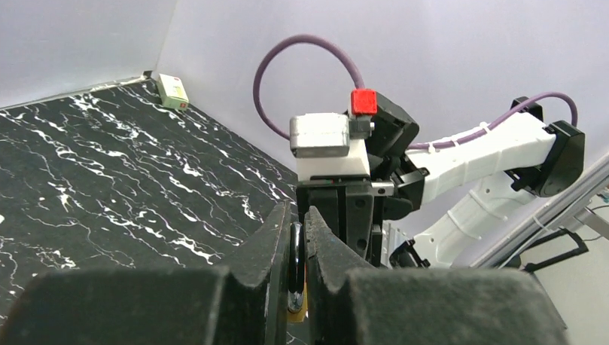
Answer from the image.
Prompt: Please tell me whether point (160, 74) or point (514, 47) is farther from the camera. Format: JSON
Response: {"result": "point (160, 74)"}

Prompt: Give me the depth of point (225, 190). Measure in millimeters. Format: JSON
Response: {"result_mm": 673}

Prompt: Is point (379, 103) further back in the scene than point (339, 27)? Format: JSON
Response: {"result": false}

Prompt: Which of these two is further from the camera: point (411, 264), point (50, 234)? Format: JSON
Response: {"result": "point (411, 264)"}

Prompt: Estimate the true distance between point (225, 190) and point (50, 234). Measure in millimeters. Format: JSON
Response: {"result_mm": 308}

